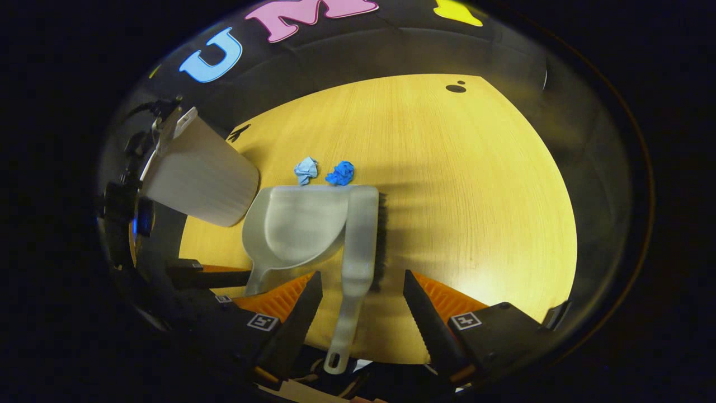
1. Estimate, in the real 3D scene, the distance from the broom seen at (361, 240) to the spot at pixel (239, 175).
283 mm
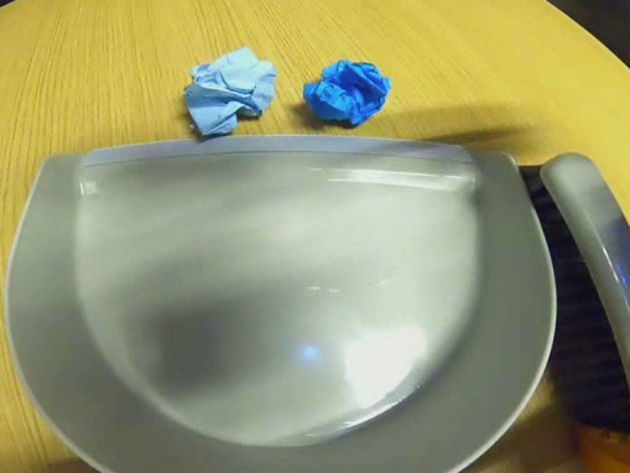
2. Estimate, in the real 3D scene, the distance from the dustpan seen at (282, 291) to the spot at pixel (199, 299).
29 mm
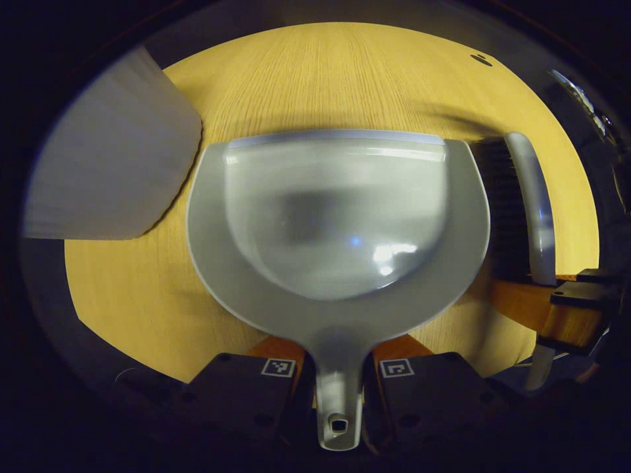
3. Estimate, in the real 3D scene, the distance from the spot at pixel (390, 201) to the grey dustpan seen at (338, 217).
35 mm
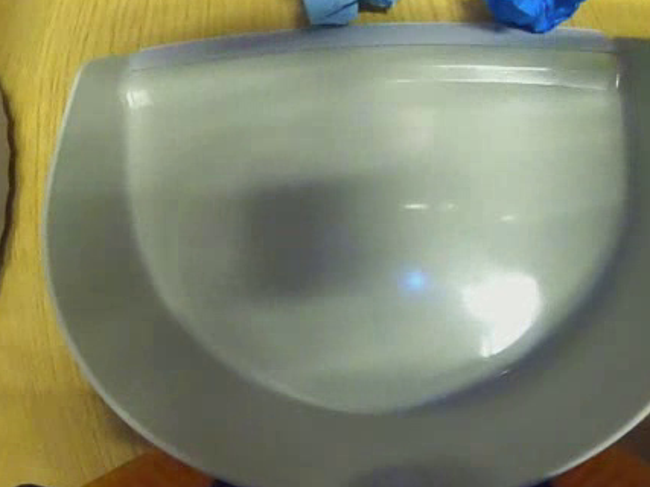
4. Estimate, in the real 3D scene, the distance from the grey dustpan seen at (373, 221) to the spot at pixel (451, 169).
29 mm
